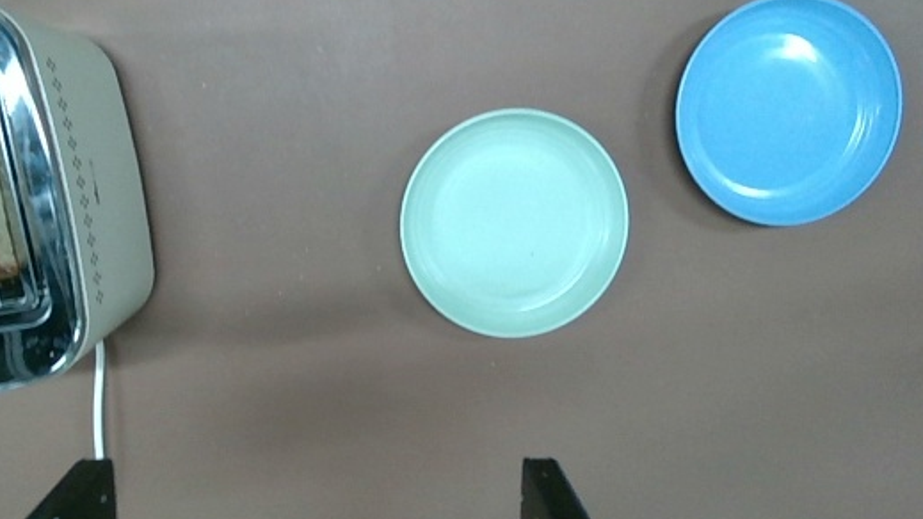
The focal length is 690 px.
How wide must the gripper open to fit around the mint-green plate at (514,203) in metres? A rough figure will do. Answer in JSON. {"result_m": 0.20}
Work out how far the mint-green plate at (514,203) is from the camera's viewpoint. (Unit: metres) A rough figure will do. Answer in JSON. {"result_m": 0.61}
What's the depth to the blue plate at (788,105) in metres? A rough figure will do. Answer in JSON. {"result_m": 0.61}
